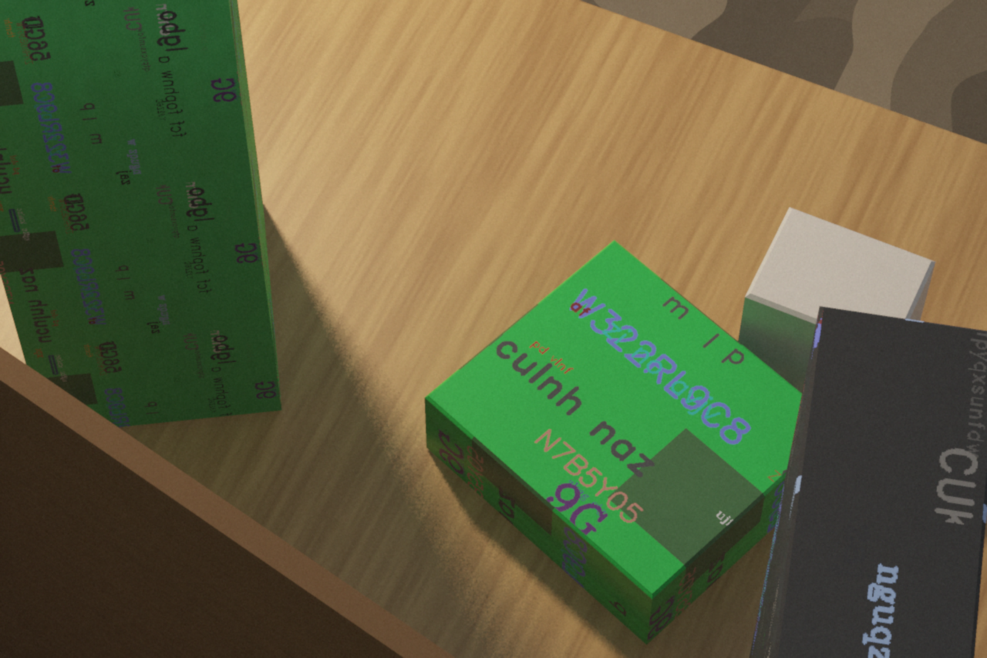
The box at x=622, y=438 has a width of 8.5 centimetres.
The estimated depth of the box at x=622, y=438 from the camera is 65.9 centimetres.
